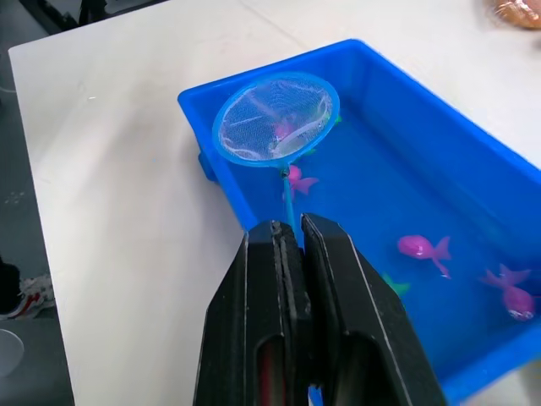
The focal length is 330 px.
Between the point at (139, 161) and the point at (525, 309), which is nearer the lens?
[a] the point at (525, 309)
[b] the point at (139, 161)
a
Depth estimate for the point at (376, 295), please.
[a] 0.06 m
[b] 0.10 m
a
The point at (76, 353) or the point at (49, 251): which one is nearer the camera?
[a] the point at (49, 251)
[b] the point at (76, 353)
b
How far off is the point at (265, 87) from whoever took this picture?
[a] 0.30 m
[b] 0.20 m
b
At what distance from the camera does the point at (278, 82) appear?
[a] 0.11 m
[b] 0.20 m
b
